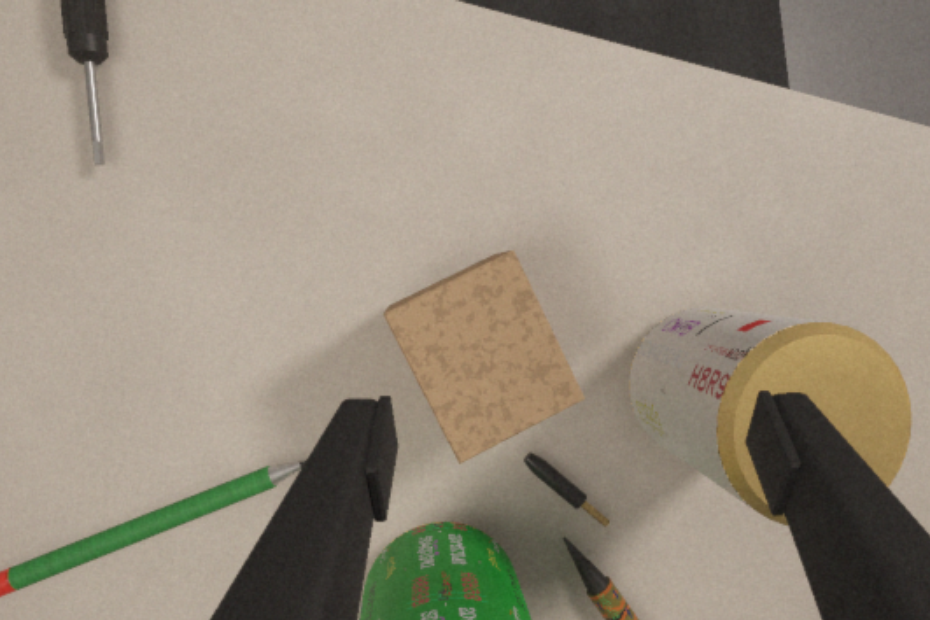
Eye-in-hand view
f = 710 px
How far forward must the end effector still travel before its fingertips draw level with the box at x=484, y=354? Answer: 12.5 centimetres
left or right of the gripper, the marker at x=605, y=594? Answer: right
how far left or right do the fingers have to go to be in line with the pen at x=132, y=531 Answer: 17.7 centimetres to the left
